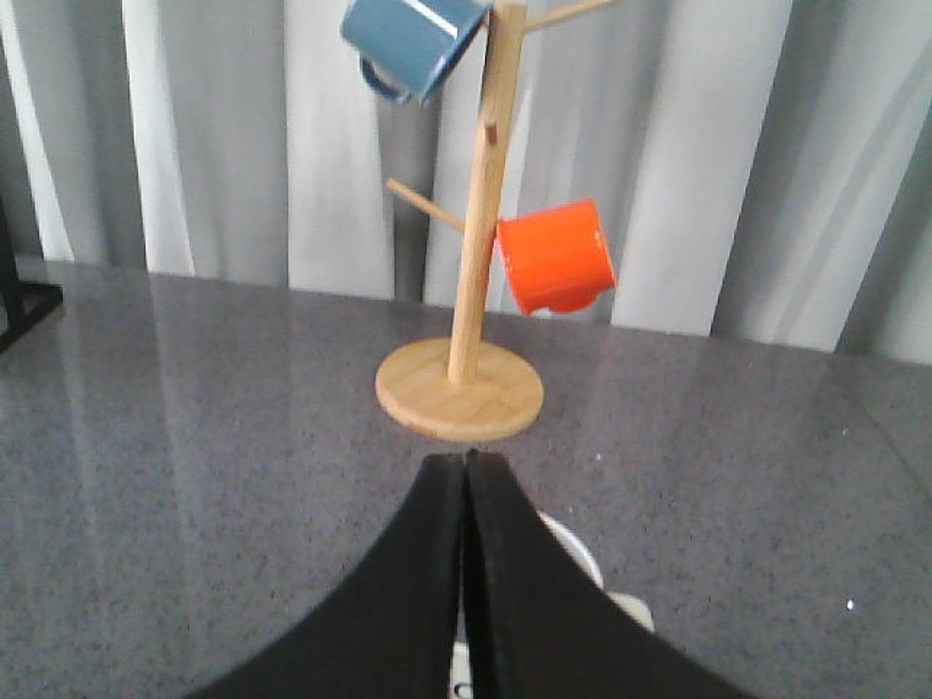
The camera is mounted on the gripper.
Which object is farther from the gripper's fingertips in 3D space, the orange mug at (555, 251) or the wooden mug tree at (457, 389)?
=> the wooden mug tree
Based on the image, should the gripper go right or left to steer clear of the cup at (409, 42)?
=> right
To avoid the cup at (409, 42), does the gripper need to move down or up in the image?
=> down
